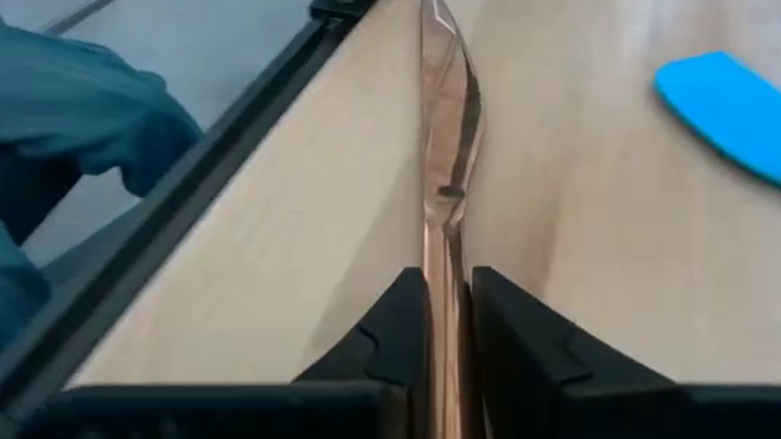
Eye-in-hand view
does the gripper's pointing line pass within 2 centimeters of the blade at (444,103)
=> No
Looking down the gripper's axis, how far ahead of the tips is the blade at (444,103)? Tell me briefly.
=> Looks like 4.7 centimeters.
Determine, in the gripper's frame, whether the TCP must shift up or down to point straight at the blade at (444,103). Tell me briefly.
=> Shift up.
